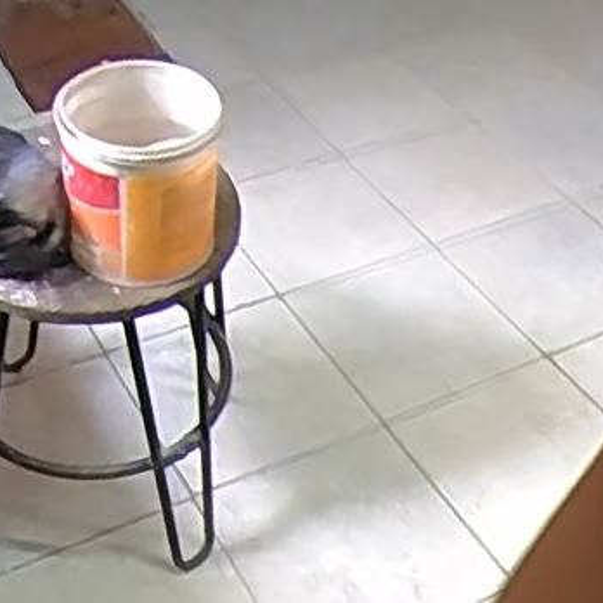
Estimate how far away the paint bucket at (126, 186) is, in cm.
105.9
